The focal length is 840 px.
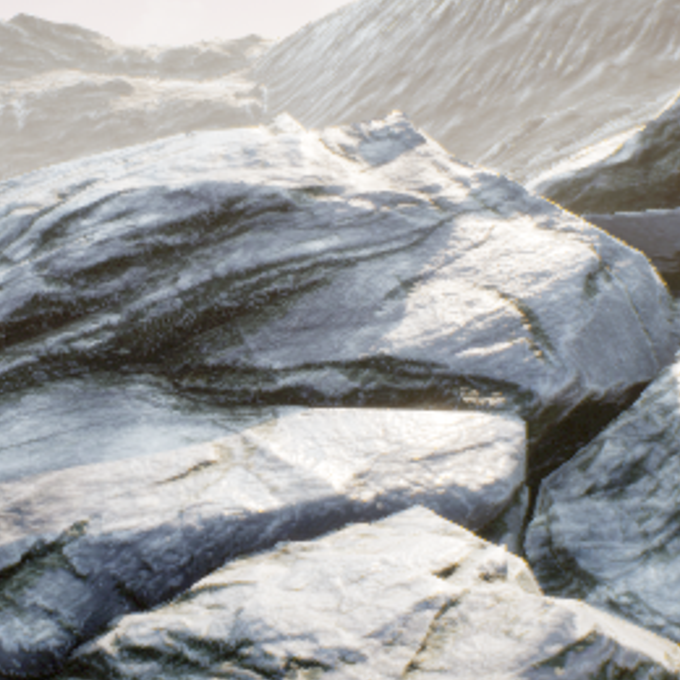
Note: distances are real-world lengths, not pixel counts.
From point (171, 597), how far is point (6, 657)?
5.71 feet

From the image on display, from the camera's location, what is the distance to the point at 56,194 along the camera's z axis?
1758cm

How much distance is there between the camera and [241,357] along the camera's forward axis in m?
13.2

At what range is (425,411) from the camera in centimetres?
1137

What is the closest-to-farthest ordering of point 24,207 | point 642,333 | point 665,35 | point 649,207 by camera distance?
point 642,333 → point 24,207 → point 649,207 → point 665,35

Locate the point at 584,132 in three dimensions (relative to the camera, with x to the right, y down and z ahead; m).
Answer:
(18.13, -16.46, 69.78)

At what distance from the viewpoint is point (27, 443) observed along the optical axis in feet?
37.0

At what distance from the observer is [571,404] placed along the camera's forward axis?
1236 cm

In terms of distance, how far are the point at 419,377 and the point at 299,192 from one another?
535cm

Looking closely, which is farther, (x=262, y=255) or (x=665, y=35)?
(x=665, y=35)

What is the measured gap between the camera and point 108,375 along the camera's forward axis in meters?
13.1

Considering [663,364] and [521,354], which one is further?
[663,364]

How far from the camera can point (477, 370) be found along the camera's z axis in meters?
12.3

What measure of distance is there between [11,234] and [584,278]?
10480mm

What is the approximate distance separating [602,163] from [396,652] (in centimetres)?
1758

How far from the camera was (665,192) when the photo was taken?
66.6 ft

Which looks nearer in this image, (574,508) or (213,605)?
(213,605)

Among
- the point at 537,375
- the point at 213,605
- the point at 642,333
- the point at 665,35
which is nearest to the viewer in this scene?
the point at 213,605

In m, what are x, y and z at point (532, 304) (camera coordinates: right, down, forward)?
(2.71, -0.59, 13.49)

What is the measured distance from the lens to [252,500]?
31.5 ft

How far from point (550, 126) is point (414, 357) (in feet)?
212

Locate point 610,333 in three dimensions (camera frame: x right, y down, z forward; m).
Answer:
(3.80, -0.17, 13.63)

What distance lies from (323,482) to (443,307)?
4.70 metres
